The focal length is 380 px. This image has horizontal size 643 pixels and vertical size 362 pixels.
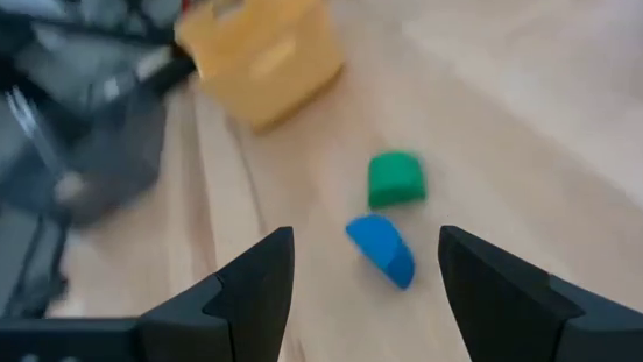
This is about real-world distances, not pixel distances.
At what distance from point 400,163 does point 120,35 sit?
429mm

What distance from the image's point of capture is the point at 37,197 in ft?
1.198

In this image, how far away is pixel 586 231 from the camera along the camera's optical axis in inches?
7.06

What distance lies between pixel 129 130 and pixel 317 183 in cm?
22.5

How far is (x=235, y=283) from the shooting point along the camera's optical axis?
0.231 ft

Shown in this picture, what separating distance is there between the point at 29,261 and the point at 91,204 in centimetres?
11.9

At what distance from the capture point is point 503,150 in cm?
22.9

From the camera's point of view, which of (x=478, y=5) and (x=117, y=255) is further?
(x=117, y=255)

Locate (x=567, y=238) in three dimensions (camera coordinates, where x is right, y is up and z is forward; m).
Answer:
(0.121, -0.028, 0.182)

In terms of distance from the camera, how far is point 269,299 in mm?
78

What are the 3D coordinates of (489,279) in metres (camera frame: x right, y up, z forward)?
(0.035, -0.020, 0.077)

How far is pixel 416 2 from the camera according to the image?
0.378 metres

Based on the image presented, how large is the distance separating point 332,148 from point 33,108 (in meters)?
0.424

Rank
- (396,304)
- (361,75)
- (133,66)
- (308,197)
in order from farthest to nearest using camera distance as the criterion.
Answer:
1. (133,66)
2. (361,75)
3. (308,197)
4. (396,304)

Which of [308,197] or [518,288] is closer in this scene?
[518,288]

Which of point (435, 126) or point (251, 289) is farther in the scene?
point (435, 126)

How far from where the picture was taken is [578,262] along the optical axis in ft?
0.568

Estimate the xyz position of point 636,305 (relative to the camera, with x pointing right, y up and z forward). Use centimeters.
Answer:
(13.1, -5.2, 15.4)

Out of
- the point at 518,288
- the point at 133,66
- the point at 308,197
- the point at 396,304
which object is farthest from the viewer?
the point at 133,66

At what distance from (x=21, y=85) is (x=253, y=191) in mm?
376

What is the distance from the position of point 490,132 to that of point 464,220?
0.067 metres

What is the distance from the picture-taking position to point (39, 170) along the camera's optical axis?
42.9cm

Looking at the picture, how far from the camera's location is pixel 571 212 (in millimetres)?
188
